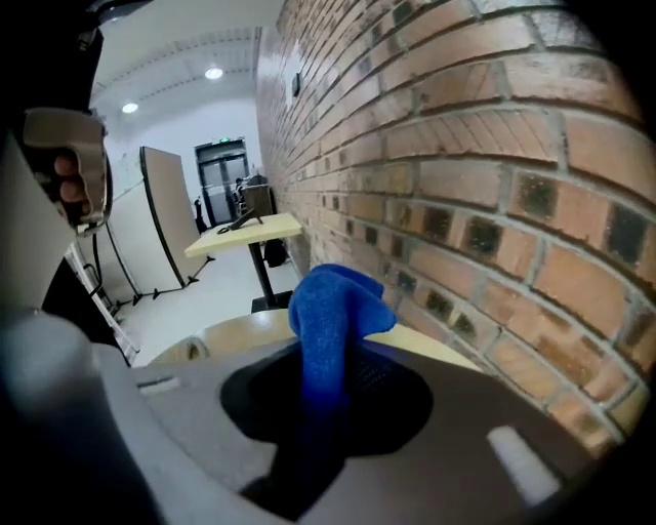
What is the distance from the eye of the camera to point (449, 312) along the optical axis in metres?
0.197

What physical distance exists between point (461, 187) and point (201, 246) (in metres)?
0.920

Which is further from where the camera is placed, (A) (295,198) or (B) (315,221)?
(A) (295,198)

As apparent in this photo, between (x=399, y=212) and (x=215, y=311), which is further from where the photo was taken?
(x=215, y=311)

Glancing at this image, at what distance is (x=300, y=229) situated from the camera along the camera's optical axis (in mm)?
772

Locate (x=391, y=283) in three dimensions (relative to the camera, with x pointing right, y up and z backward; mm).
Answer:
(133, -49, -320)

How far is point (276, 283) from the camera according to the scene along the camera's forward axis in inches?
66.45

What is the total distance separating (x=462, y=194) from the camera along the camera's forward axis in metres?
0.143

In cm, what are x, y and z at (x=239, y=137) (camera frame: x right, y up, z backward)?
(-289.0, 395.1, -378.4)

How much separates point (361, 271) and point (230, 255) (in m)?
2.731

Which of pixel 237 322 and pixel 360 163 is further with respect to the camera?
pixel 360 163

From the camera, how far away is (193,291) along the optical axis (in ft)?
5.144

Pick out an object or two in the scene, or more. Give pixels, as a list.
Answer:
- blue cloth (333, 307)

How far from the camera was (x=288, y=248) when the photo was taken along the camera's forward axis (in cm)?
202.4

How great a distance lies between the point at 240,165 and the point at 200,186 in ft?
4.979

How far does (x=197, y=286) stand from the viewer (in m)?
1.666

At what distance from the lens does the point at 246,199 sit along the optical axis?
2227mm

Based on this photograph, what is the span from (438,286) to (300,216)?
0.873 metres
